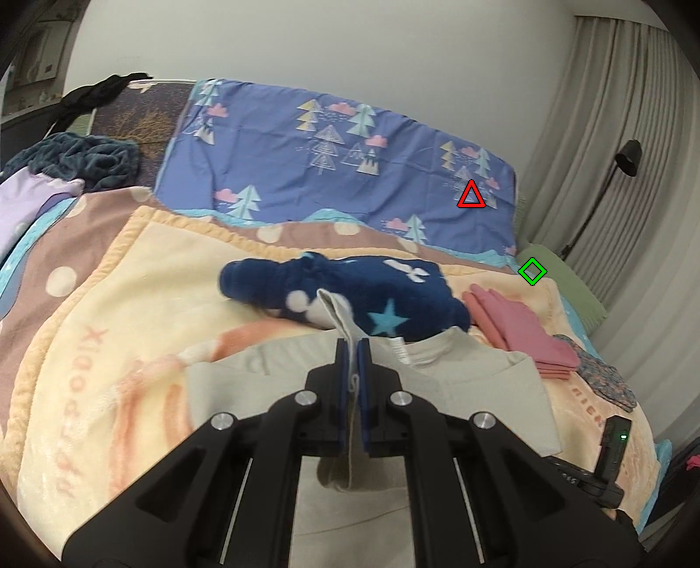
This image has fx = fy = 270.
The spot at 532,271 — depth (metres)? 1.037 meters.
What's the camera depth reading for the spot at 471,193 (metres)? The depth is 1.030 meters.
